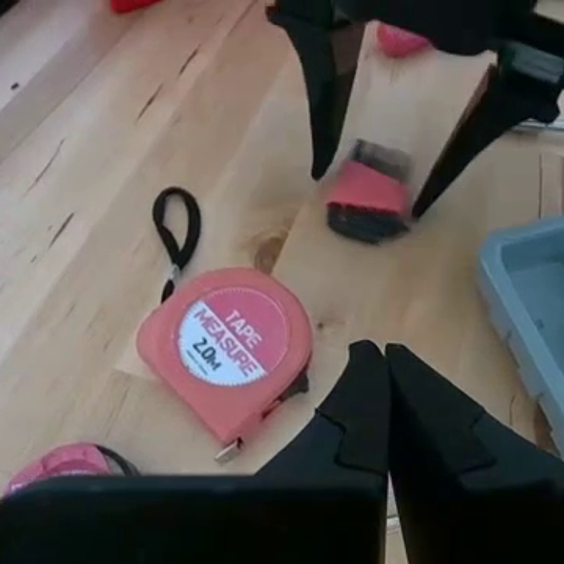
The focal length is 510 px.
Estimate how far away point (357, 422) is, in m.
0.071
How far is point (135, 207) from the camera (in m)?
0.242
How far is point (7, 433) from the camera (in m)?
0.185
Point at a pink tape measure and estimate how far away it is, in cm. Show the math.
Location: (227, 345)
Endpoints: (173, 387), (295, 297)
Apparent size = sqrt((295 - 173)**2 + (387 - 297)**2) = 152 px
Physical size ~ 5.5 cm
Distance = focal length * physical size / apparent size = 510 * 5.5 / 152 = 18.5 cm
